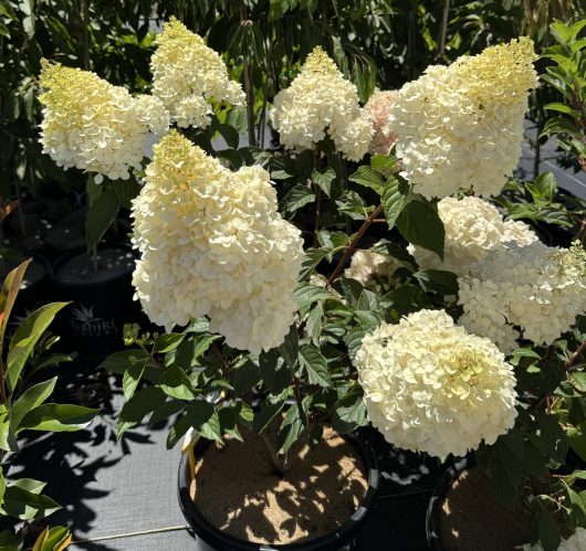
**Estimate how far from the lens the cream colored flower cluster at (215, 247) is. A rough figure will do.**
99 centimetres

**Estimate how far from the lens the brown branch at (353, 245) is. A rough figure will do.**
130 centimetres

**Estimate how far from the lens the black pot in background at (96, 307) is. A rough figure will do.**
187 centimetres

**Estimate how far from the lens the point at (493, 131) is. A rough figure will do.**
115 centimetres

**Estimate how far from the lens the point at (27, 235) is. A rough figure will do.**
220 centimetres

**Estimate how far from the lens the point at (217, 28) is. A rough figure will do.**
176 centimetres

